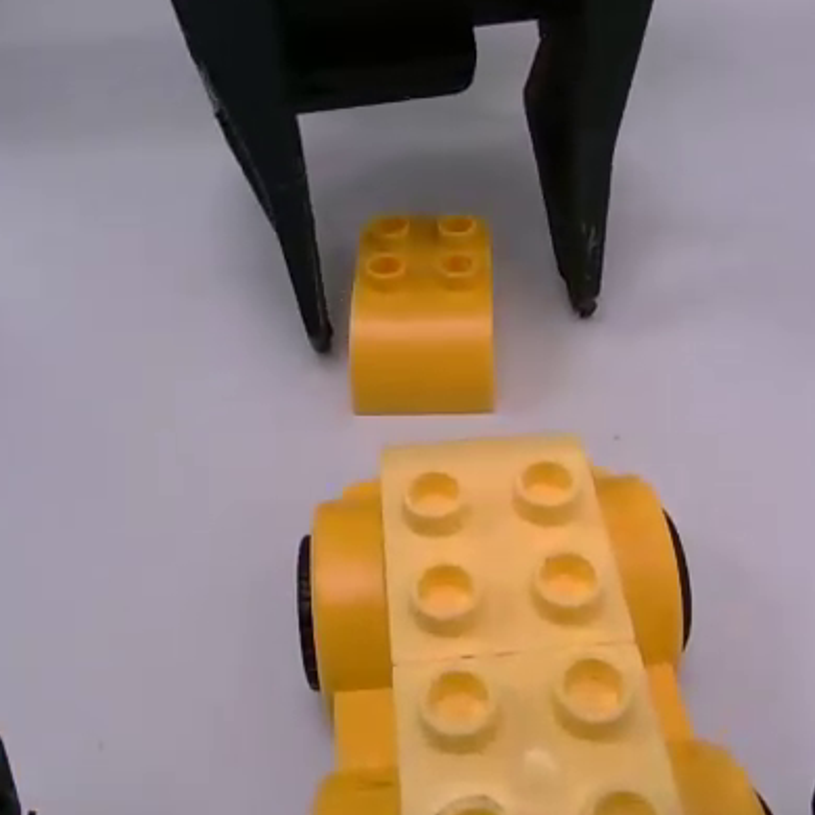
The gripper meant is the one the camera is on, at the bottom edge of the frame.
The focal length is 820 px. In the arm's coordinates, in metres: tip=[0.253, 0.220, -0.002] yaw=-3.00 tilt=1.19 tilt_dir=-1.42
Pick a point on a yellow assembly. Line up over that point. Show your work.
Yellow assembly: pixel (523, 809)
Where the gripper would land: (418, 776)
Error right in the picture ≈ 0.012 m
Error up in the picture ≈ -0.004 m
Picture right, in the arm's axes = (cos(yaw), sin(yaw)) = (cos(-3.00), sin(-3.00)) = (-0.990, -0.141)
Picture up, in the arm's axes = (-sin(yaw), cos(yaw)) = (0.141, -0.990)
Move = error right * picture right + error up * picture up = 0.012 * (-0.990, -0.141) + (-0.004) * (0.141, -0.990) = (-0.012, 0.002) m
Goal = tip + move = (0.253, 0.220) + (-0.012, 0.002) = (0.241, 0.222) m
Length of the move = sqrt((-0.012)^2 + 0.002^2) = 0.012 m
Lined up before moving (within 0.02 m)? 0.012 < 0.02, so yes
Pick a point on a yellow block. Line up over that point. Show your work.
Yellow block: pixel (421, 310)
Where the gripper would land: (418, 776)
Error right in the picture ≈ 0.002 m
Error up in the picture ≈ 0.110 m
Picture right, in the arm's axes = (cos(yaw), sin(yaw)) = (cos(-3.00), sin(-3.00)) = (-0.990, -0.141)
Picture up, in the arm's axes = (-sin(yaw), cos(yaw)) = (0.141, -0.990)
Move = error right * picture right + error up * picture up = 0.002 * (-0.990, -0.141) + 0.110 * (0.141, -0.990) = (0.014, -0.109) m
Goal = tip + move = (0.253, 0.220) + (0.014, -0.109) = (0.267, 0.111) m
Length of the move = sqrt(0.014^2 + (-0.109)^2) = 0.110 m
Lined up before moving (within 0.02 m)? 0.110 >= 0.02, so no
